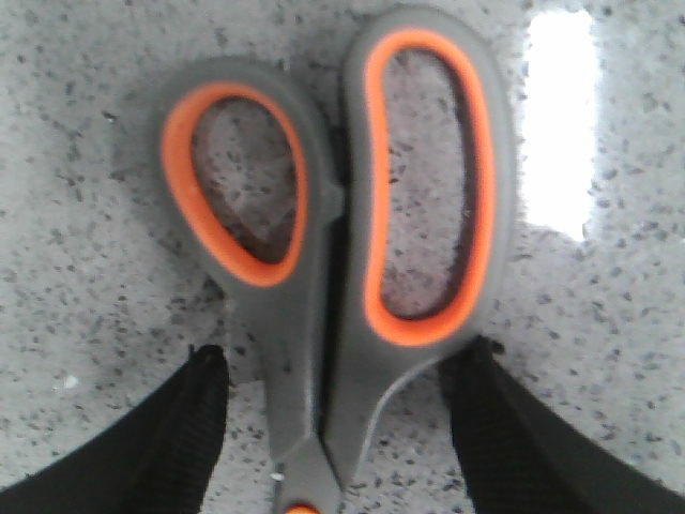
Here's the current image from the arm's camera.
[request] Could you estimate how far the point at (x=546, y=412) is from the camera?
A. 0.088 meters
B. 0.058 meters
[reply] A
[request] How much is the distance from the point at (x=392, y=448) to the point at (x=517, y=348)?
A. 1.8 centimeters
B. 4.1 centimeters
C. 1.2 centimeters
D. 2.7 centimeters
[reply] B
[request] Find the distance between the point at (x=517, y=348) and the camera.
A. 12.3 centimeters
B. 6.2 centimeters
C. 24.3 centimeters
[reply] A
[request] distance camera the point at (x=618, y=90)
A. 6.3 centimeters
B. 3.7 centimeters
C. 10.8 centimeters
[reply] C
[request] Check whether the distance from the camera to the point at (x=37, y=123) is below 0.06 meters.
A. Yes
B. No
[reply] B
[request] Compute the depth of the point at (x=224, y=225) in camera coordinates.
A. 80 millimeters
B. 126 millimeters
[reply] B
